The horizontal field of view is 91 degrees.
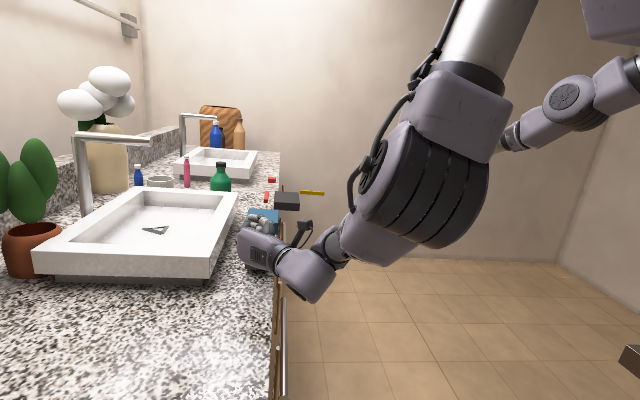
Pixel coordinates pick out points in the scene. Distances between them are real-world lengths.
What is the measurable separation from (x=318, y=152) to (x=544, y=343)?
1.997 metres

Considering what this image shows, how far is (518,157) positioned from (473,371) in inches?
74.20

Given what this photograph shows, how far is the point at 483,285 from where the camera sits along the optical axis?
260.9 centimetres

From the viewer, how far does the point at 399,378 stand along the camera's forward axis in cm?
163.0

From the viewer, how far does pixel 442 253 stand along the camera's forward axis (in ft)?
9.786

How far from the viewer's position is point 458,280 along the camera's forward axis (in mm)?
2645

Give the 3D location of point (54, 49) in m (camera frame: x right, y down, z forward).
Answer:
(-1.141, -0.647, 1.367)

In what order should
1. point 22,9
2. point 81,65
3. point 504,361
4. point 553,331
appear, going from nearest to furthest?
point 22,9, point 81,65, point 504,361, point 553,331

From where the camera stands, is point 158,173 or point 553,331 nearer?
point 158,173

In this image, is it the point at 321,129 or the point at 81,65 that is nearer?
the point at 81,65

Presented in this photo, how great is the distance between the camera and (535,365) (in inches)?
71.40

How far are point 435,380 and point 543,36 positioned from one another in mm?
2606

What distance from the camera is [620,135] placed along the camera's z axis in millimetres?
2637

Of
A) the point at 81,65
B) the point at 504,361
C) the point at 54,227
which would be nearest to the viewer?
the point at 54,227

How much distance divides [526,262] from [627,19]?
11.032 feet

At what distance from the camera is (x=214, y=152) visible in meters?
1.736

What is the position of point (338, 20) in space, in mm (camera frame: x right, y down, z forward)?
(132, -1283, 2273)

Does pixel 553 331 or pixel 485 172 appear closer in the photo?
pixel 485 172

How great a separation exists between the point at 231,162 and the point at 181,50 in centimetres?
112.2

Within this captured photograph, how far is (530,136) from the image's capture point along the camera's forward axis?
68.6 cm

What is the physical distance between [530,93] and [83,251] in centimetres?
309.6

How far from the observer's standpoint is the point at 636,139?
2.516 m

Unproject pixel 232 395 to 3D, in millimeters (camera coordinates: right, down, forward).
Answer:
(-120, 269, 437)
